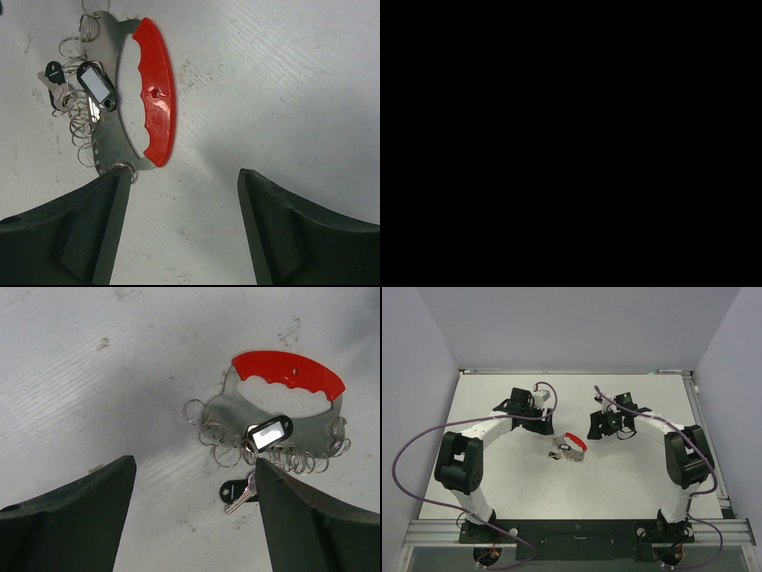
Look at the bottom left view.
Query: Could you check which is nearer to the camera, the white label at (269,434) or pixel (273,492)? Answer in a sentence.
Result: Measured from the camera, the closer of the white label at (269,434) and pixel (273,492) is pixel (273,492).
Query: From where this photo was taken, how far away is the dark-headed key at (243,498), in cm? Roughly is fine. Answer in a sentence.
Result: The distance from the camera to the dark-headed key at (243,498) is 23 cm.
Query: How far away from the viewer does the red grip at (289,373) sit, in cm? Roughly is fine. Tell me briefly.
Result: The red grip at (289,373) sits 22 cm from the camera.
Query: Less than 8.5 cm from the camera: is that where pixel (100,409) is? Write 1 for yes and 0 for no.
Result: 0
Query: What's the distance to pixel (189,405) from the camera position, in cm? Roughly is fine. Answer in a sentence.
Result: Relative to the camera, pixel (189,405) sits at a depth of 21 cm.
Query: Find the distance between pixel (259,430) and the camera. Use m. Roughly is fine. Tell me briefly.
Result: Pixel (259,430) lies at roughly 0.22 m from the camera.
